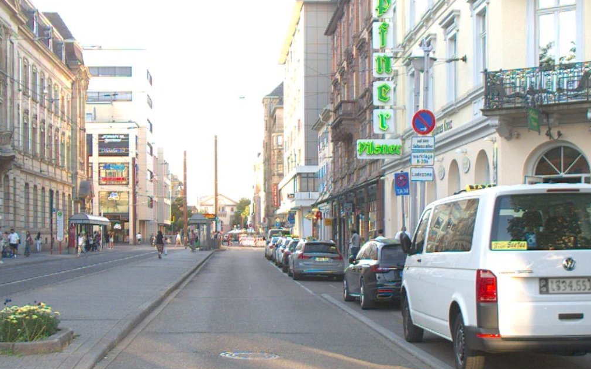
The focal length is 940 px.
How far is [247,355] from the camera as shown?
1149 cm

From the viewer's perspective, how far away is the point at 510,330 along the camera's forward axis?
30.1 feet

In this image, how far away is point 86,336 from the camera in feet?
41.4

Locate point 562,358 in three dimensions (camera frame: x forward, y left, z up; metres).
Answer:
(11.15, -3.13, -1.96)

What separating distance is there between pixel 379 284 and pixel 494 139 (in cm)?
969

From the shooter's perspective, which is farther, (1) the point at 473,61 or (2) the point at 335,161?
(2) the point at 335,161

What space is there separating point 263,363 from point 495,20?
18.5m

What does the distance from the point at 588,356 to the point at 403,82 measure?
30408 millimetres

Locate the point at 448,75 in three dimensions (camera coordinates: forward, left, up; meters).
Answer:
(32.50, -5.18, 3.52)

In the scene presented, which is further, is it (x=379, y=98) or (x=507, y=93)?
(x=379, y=98)

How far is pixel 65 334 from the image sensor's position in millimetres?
12079

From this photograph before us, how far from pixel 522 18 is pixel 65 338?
17.8 meters

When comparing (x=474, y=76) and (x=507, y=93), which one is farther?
(x=474, y=76)

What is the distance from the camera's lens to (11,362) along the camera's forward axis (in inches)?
410

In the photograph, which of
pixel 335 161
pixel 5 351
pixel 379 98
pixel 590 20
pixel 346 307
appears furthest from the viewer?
pixel 335 161

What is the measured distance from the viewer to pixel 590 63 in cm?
2494

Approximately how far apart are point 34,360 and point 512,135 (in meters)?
18.1

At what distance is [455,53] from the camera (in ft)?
105

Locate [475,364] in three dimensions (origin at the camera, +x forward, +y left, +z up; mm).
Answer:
(9991, -1901, -1814)

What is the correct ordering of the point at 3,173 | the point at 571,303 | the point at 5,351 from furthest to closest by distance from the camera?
1. the point at 3,173
2. the point at 5,351
3. the point at 571,303

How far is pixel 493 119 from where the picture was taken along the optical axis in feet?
82.8

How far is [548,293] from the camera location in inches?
370

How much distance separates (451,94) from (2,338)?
2332 centimetres
